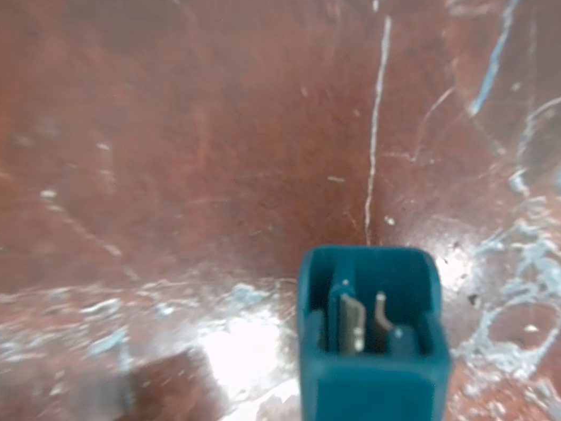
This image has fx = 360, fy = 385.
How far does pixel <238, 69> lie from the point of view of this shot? roughly 8.9 cm
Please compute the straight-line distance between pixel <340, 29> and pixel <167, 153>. roughly 4.9 cm
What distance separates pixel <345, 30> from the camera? roughly 8.3 cm
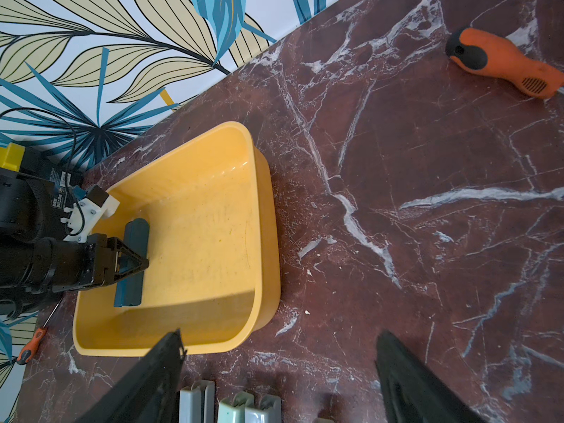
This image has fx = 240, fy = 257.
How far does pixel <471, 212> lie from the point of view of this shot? roughly 22.1 cm
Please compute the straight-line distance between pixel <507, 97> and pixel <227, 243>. roughly 34.7 cm
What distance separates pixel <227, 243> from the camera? roughly 34.4 cm
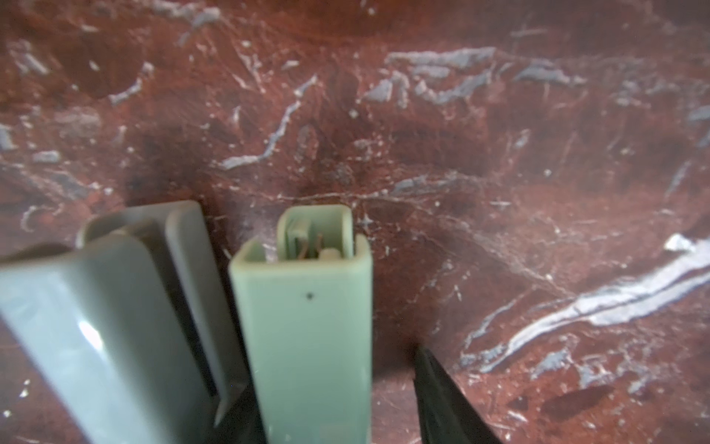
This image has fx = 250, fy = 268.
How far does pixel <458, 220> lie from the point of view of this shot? roughly 8.1 cm
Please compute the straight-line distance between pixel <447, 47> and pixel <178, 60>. roughly 7.3 cm
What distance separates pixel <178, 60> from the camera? roughly 6.8 cm
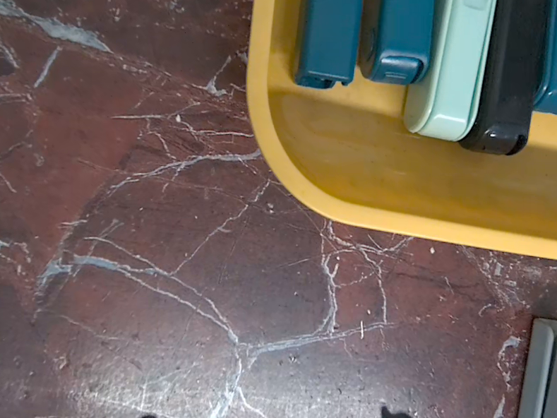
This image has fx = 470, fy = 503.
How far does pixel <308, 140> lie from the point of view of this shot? roughly 24.6 cm
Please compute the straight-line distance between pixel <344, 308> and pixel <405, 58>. roughly 12.9 cm
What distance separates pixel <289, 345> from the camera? roughly 26.5 cm
